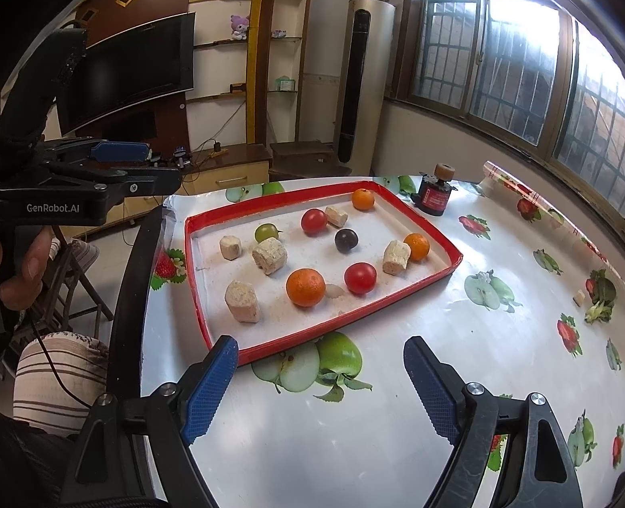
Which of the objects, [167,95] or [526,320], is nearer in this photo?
[526,320]

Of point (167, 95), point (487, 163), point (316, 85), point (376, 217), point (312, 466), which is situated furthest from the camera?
point (316, 85)

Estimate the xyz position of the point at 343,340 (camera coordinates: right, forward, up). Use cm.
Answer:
(2.7, 20.8, -7.7)

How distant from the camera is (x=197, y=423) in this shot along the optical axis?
0.205 ft

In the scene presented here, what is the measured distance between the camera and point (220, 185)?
1.677m

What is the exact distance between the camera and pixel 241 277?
0.254m

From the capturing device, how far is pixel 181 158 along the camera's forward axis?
1.537 metres

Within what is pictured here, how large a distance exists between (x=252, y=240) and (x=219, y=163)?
1.594 meters

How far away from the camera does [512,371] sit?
0.174m

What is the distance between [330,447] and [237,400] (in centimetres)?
7.9

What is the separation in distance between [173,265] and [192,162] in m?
1.714

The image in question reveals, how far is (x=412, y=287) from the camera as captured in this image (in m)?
0.226

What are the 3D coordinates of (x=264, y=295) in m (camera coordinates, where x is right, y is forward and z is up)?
(-0.047, 0.238, -0.041)

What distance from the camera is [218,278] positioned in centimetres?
25.1

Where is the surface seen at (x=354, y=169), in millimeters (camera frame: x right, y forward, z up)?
(361, 2038, 732)

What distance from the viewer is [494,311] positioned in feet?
0.783

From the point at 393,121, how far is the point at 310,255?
6.601 feet

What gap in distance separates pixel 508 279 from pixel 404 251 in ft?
0.632

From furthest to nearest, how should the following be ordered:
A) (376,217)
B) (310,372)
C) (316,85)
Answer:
1. (316,85)
2. (376,217)
3. (310,372)

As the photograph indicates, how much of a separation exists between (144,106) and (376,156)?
82.39 inches

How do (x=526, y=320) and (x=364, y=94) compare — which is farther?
(x=364, y=94)

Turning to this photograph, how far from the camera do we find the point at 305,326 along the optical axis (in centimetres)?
21.6
